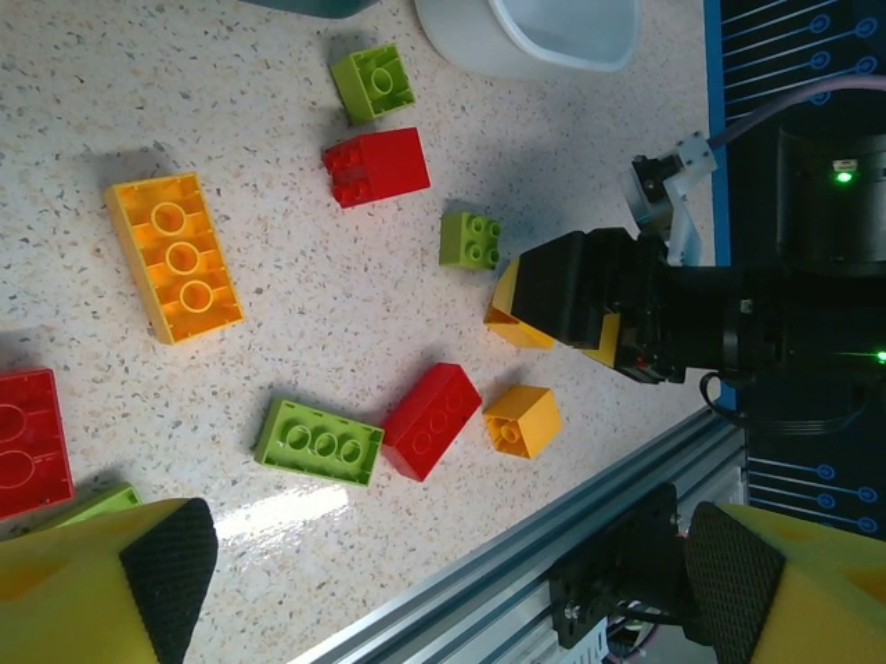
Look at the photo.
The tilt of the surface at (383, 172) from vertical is 89 deg.
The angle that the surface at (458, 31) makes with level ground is 75 deg.
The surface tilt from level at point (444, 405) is 2 deg.
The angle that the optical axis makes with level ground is 48 deg.
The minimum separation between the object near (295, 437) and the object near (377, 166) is 0.10 m.
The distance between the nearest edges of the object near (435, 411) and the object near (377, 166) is 0.10 m.
